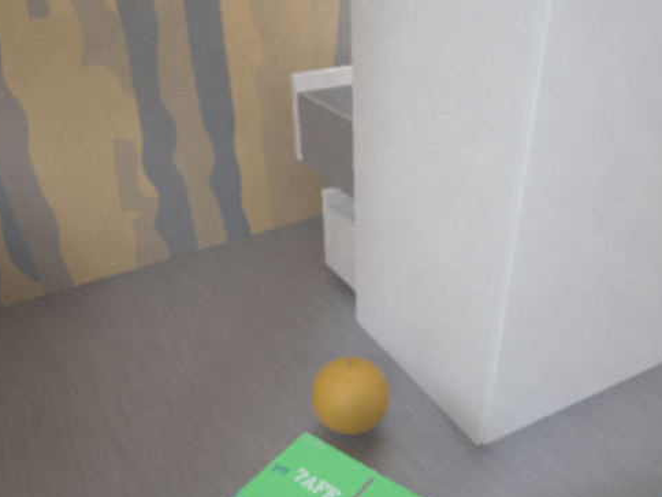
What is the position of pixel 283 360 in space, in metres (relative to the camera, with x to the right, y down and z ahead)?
(-0.053, 0.128, 0.664)

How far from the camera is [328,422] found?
0.535 meters

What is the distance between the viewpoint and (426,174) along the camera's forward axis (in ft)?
1.689

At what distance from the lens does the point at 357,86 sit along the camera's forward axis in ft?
1.929

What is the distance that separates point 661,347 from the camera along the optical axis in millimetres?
617

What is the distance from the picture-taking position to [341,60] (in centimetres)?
91.4

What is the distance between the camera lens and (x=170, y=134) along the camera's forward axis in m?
0.820

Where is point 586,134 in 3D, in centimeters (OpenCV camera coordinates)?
(18.1, -7.9, 42.5)

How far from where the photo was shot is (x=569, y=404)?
1.903 feet

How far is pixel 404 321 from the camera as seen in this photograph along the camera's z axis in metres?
0.614

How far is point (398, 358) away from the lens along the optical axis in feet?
2.121

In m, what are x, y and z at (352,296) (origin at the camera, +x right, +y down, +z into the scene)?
(0.029, 0.064, 0.777)
